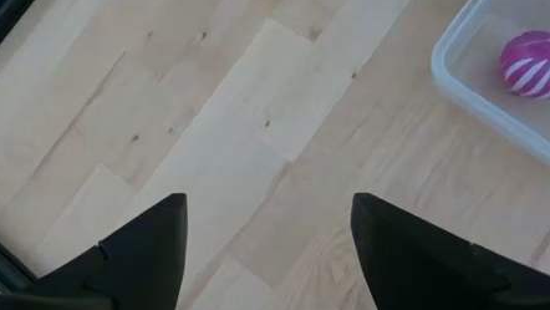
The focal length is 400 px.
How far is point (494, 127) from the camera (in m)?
0.321
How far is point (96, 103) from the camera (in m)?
0.369
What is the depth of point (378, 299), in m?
0.091
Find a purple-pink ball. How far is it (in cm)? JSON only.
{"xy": [544, 60], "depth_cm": 27.8}
